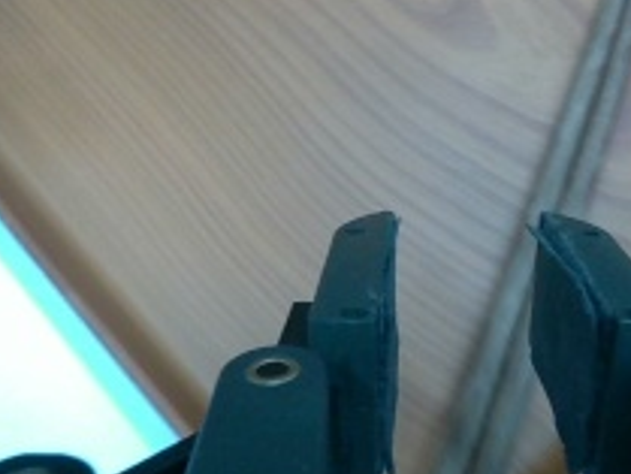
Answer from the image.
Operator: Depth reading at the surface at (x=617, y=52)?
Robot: 0.166 m
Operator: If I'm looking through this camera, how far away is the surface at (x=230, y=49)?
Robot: 0.178 m
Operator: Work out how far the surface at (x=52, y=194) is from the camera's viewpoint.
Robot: 0.167 m
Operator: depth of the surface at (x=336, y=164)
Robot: 0.162 m
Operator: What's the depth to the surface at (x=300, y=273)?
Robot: 0.153 m
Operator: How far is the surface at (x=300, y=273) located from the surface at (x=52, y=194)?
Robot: 0.063 m
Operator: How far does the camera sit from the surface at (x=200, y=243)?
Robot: 0.158 m
